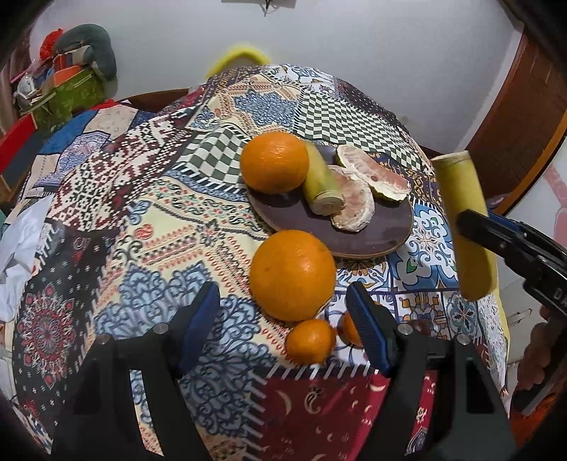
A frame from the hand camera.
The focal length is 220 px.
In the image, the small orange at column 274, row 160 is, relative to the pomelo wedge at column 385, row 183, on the left.
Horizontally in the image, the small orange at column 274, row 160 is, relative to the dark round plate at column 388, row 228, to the left.
